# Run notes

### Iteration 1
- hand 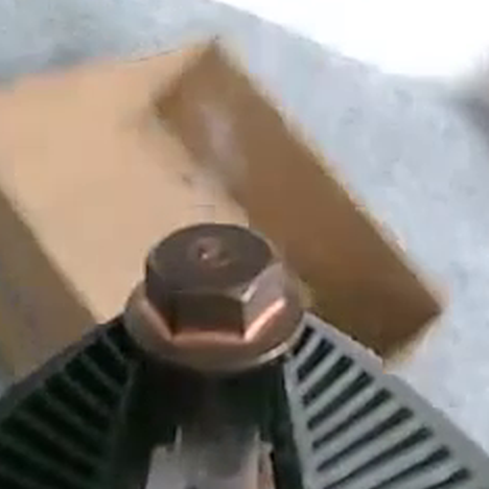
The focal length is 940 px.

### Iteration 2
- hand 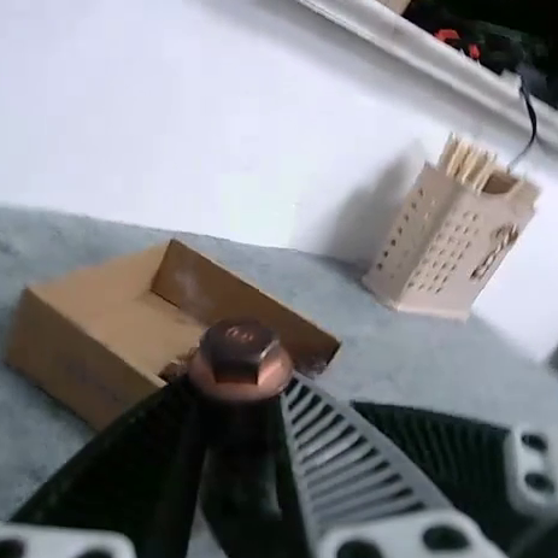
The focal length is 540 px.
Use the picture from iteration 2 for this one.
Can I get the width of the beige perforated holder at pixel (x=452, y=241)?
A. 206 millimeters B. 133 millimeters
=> B.
